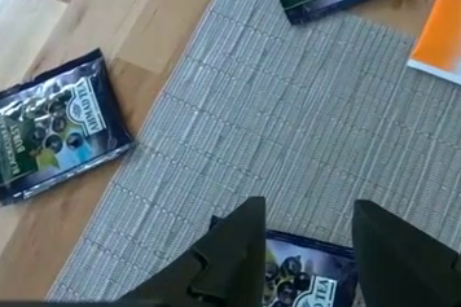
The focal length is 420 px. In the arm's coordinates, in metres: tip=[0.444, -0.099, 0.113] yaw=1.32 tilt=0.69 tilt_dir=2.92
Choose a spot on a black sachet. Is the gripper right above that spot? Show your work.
Black sachet: pixel (301, 302)
Where the gripper would land: (304, 254)
Error right in the picture ≈ -0.003 m
Error up in the picture ≈ -0.021 m
Picture right, in the arm's axes = (cos(yaw), sin(yaw)) = (cos(1.32), sin(1.32)) = (0.248, 0.969)
Picture up, in the arm's axes = (-sin(yaw), cos(yaw)) = (-0.969, 0.248)
Move = error right * picture right + error up * picture up = -0.003 * (0.248, 0.969) + (-0.021) * (-0.969, 0.248) = (0.020, -0.008) m
Target = tip + move = (0.444, -0.099) + (0.020, -0.008) = (0.464, -0.107) m
Length of the move = sqrt(0.020^2 + (-0.008)^2) = 0.022 m
Lined up (within 0.02 m)? 0.022 >= 0.02, so no
